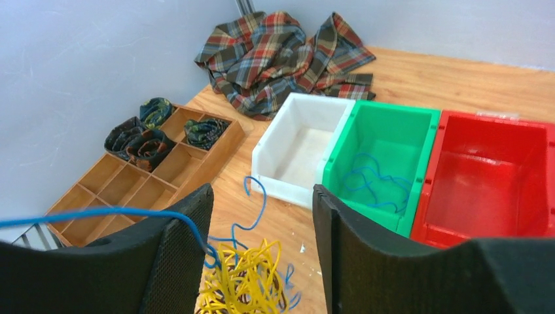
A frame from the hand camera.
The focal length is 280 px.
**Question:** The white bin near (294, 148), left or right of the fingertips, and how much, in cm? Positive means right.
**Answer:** 4.1

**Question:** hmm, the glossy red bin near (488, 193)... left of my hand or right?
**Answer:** right

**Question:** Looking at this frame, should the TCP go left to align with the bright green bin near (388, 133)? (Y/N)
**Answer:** N

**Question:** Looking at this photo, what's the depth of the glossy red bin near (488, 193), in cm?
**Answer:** 37.5

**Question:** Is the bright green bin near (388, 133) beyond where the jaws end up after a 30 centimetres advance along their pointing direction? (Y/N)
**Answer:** N

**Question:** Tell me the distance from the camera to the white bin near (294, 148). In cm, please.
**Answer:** 52.3

